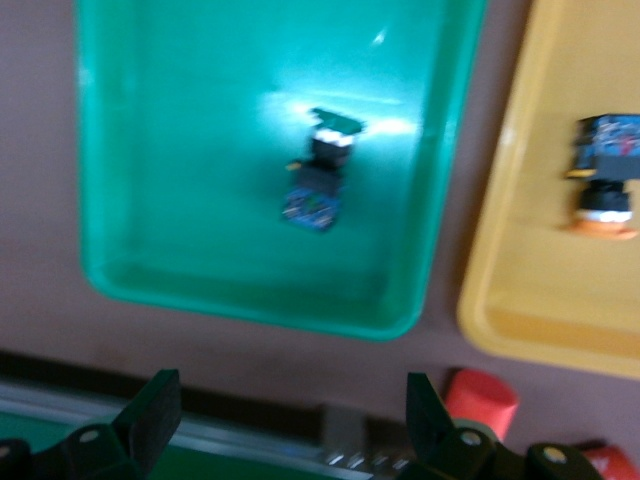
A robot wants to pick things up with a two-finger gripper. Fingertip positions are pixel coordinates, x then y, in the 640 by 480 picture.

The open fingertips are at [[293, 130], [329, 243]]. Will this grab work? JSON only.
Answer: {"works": true}

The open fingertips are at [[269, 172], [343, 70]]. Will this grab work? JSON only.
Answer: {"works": false, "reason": "slips"}

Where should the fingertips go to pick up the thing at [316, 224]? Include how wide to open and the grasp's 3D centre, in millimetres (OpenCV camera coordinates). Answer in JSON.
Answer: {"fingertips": [[278, 168], [358, 184]], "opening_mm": 58, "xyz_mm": [-3, -47, 276]}

